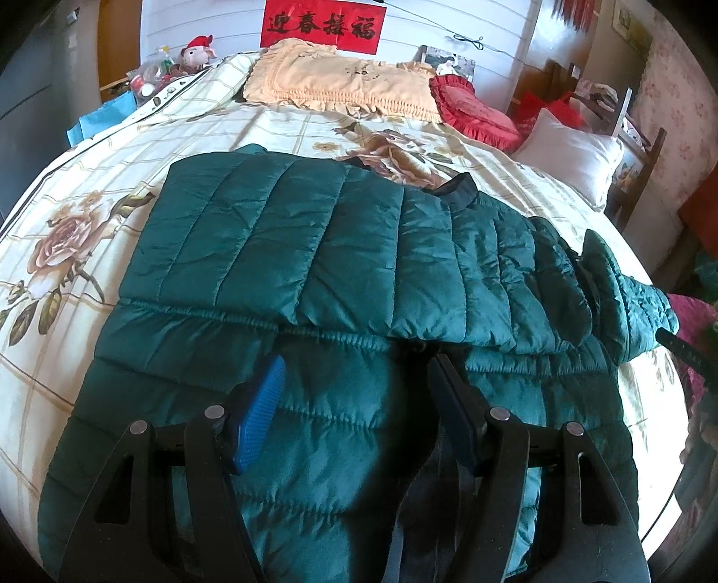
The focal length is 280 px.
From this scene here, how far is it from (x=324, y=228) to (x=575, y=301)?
0.215 m

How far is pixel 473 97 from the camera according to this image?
822 mm

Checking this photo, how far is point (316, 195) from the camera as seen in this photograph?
19.2cm

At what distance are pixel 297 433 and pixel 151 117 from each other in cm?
86.3

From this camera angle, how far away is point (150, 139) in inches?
15.49

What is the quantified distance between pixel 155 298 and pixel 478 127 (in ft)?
3.177

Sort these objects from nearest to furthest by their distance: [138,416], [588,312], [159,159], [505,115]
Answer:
1. [138,416]
2. [588,312]
3. [159,159]
4. [505,115]

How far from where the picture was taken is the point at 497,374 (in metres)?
0.162

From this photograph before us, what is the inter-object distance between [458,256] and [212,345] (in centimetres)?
17.7

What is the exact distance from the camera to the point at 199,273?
153 mm

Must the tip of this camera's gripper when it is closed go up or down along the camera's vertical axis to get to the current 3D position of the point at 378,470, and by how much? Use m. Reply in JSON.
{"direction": "down", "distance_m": 0.050}

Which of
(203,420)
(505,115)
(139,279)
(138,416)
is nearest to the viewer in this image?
(203,420)

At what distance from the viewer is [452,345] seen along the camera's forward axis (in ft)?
0.531

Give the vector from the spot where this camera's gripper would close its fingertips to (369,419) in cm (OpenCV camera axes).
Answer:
(0.8, 2.9, 0.0)

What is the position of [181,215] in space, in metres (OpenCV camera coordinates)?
(-0.129, -0.058, 0.170)

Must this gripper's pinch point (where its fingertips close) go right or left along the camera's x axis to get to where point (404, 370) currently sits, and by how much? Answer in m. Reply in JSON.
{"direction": "right", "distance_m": 0.028}

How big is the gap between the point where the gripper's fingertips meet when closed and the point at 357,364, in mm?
20

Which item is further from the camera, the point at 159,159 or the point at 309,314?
the point at 159,159

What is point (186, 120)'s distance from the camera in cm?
46.7

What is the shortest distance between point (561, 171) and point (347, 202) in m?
0.839

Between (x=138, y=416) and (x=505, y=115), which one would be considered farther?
(x=505, y=115)

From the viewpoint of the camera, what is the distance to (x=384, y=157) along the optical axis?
1.305 ft

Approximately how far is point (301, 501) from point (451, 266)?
16.6 cm

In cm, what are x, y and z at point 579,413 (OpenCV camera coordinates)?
(16.8, 9.0, 14.2)

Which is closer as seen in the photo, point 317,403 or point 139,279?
point 317,403

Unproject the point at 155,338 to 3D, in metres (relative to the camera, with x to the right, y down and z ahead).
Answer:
(-0.122, 0.028, 0.135)

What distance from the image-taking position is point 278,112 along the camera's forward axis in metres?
0.506
